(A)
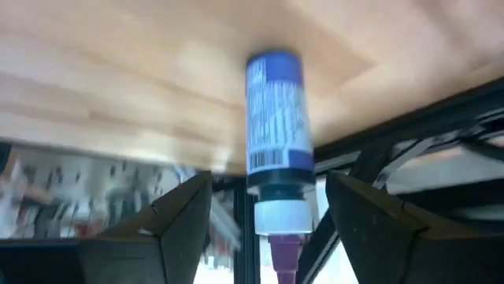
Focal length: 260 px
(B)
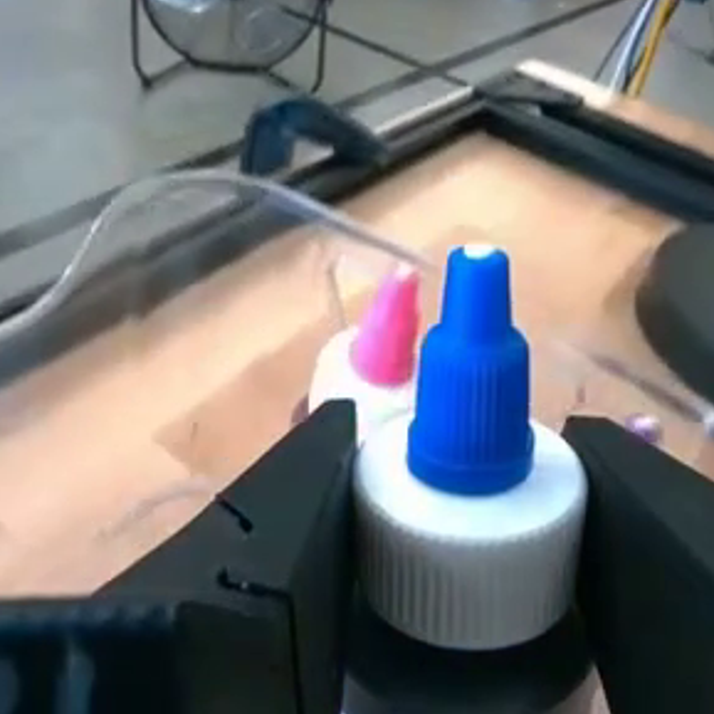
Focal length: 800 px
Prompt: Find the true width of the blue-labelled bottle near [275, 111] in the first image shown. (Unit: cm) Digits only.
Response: 3.4

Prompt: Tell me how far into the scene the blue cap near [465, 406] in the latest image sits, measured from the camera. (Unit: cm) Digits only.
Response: 8.3

